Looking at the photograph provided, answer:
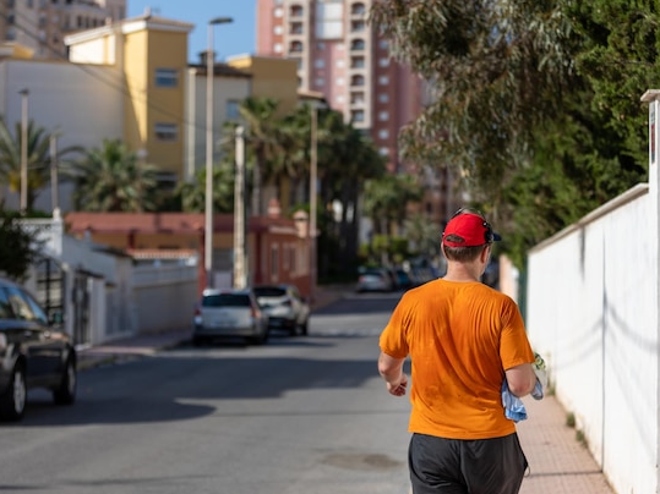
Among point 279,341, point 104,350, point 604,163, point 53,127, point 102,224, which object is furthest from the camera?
point 53,127

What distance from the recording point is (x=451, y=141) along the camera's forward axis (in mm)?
15378

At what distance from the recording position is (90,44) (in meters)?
77.2

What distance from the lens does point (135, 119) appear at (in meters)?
74.1

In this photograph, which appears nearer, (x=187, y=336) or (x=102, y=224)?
(x=187, y=336)

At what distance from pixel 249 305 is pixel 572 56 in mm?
19198

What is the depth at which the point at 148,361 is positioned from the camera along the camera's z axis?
26.6 meters

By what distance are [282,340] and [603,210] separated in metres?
26.0

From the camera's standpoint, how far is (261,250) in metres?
63.2

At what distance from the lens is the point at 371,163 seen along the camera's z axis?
78.6 meters

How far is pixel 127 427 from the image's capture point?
46.4 ft

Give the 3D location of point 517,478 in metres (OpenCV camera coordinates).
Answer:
(0.79, 0.98, 5.32)

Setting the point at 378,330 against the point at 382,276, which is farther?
the point at 382,276

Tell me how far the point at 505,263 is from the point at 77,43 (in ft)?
139

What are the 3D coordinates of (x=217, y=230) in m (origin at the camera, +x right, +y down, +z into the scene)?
(-5.16, -0.76, 57.75)

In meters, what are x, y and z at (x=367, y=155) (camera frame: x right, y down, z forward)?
(2.36, -5.66, 78.26)

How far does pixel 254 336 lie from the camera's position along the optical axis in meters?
32.1

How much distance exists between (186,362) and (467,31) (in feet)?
41.2

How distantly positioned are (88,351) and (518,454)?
2372 centimetres

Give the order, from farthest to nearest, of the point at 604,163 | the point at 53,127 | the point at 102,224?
the point at 53,127 → the point at 102,224 → the point at 604,163

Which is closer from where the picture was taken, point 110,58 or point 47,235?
point 47,235

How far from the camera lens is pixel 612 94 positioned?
10800 millimetres

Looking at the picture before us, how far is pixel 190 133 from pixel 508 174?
54109 mm
